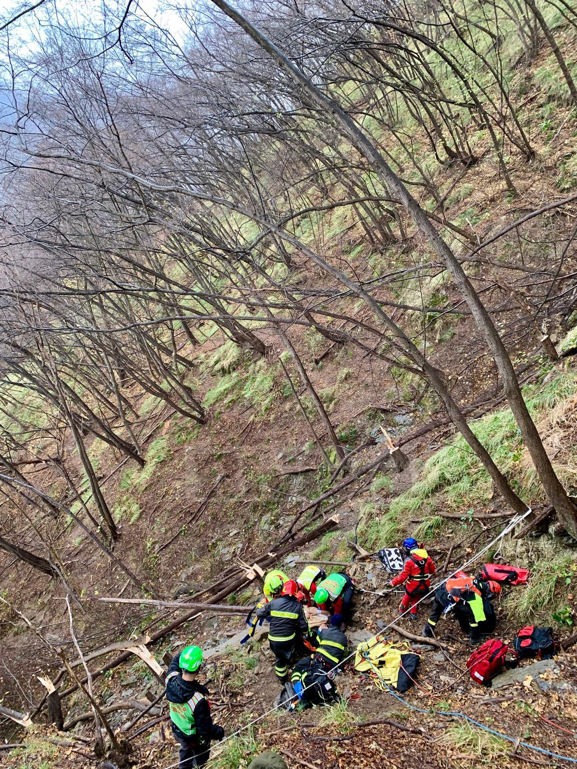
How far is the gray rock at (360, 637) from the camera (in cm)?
555.5
